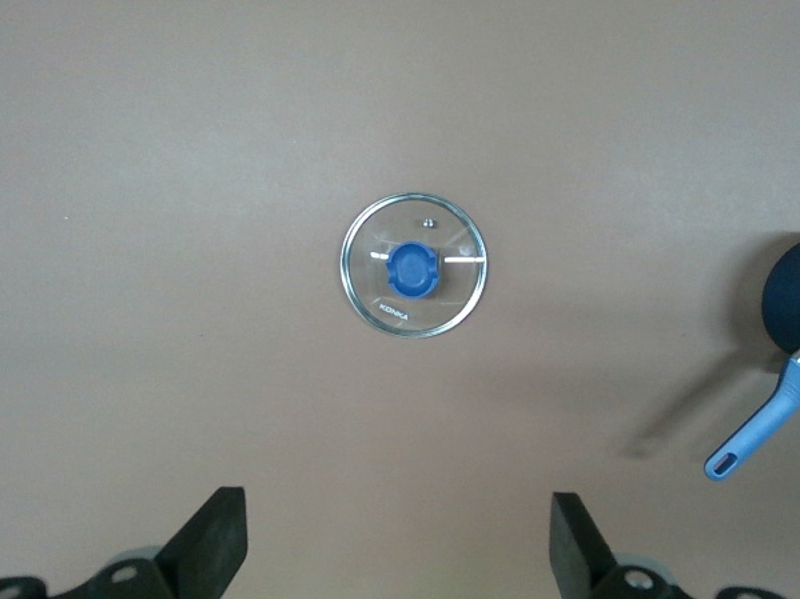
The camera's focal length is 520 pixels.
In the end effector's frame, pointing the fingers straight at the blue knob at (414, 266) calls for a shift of 0.3 in to the left and 3.6 in up.
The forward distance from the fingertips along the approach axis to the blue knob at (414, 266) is 16.2 in.
